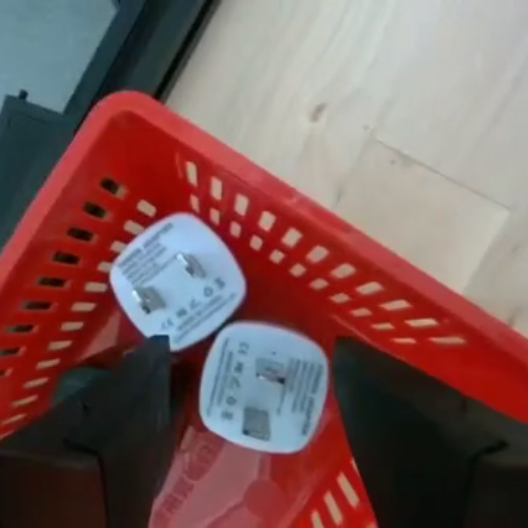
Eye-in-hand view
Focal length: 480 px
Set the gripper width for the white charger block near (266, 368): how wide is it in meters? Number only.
0.029
